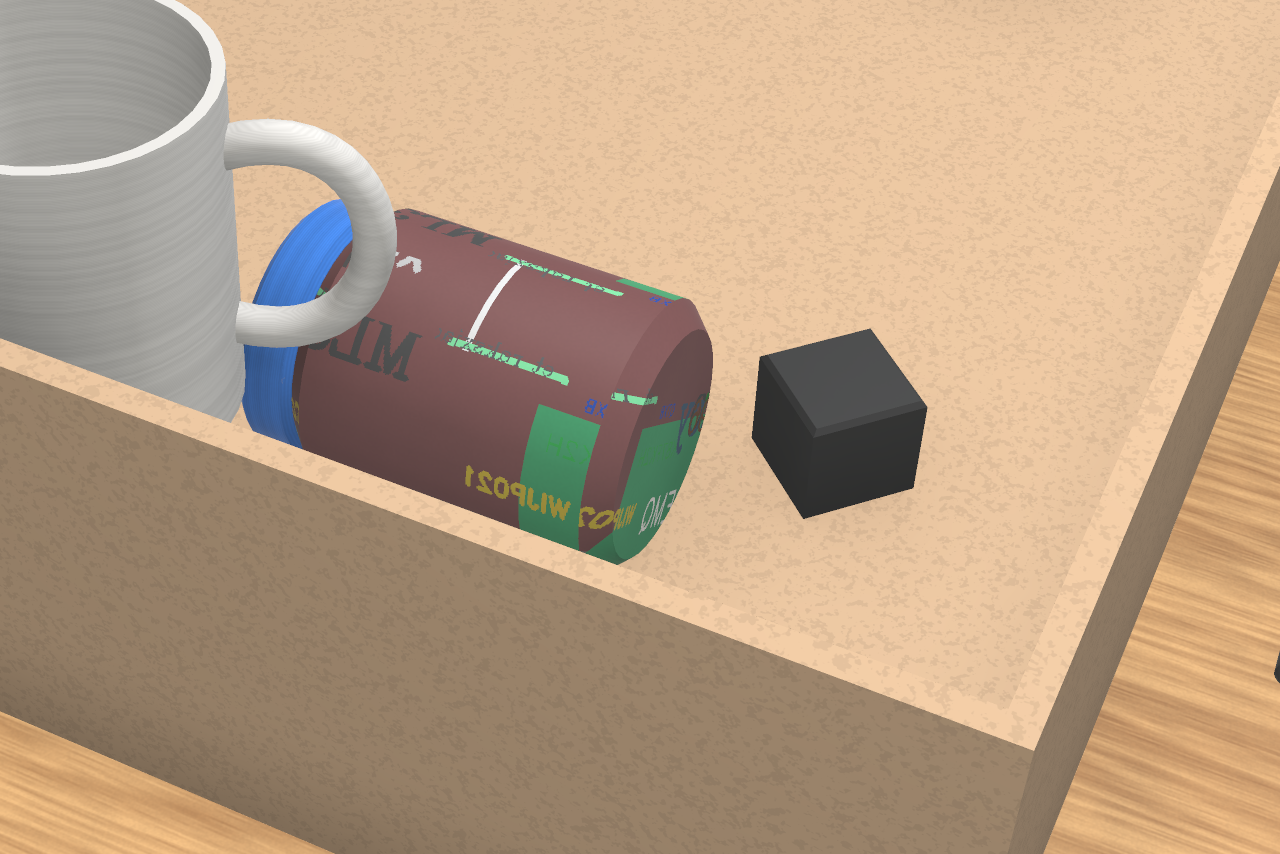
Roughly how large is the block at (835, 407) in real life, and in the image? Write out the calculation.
Real span ~ 4.3 cm
Edge pixels: (817, 342), (862, 502)
Span in pixels = sqrt((862 - 817)**2 + (502 - 342)**2) = 166 px
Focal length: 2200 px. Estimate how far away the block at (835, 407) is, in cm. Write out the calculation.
Distance from the camera = focal length * real span / span in pixels = 2200 * 4.3 / 166 = 57.0 cm
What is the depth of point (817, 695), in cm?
38.5
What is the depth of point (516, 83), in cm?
70.5
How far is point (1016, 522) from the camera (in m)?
0.572
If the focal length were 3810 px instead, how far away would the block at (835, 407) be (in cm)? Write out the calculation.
Distance from the camera = focal length * real span / span in pixels = 3810 * 4.3 / 166 = 98.7 cm
